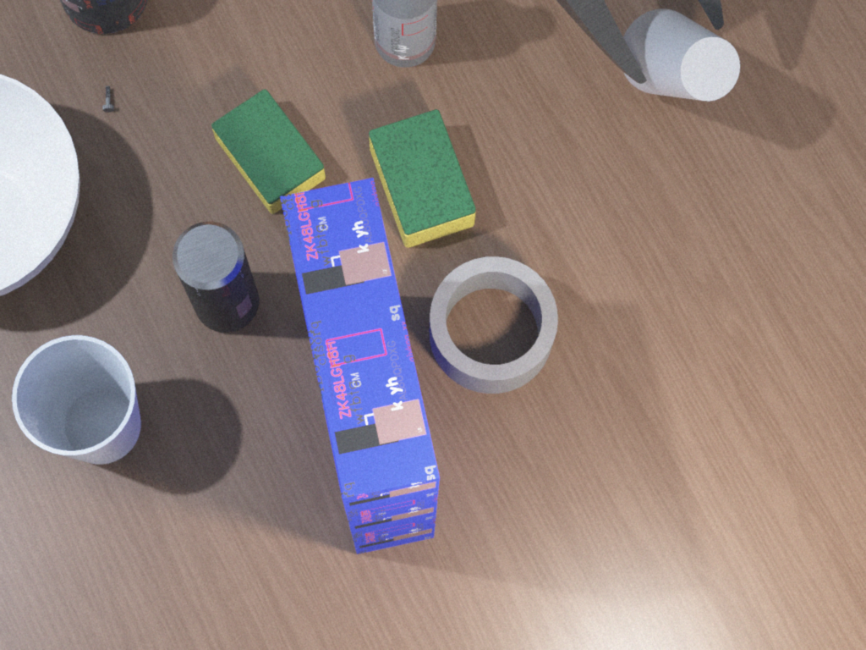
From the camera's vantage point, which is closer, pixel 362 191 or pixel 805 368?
pixel 362 191

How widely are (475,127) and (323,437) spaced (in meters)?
0.292

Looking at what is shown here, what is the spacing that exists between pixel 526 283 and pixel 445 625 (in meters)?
0.275

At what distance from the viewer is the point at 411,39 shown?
136.3 cm

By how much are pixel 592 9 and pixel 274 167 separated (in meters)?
0.287

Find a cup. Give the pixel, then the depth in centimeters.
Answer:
(681, 57), 127.5 centimeters

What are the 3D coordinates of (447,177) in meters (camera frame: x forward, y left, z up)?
(1.349, -0.012, 0.119)

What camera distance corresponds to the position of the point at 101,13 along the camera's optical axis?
137.9cm

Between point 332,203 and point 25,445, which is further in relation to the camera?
point 25,445

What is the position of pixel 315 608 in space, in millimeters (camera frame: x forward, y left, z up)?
(1299, 92, -221)

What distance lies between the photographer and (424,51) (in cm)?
139.9

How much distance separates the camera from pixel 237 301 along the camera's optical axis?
50.48 inches

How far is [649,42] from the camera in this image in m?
1.323

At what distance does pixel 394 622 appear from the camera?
1.297 meters

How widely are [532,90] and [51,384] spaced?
468mm

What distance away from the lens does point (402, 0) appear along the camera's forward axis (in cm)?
130.2

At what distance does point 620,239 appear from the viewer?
4.525 ft

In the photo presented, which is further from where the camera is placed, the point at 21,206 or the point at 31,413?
the point at 21,206
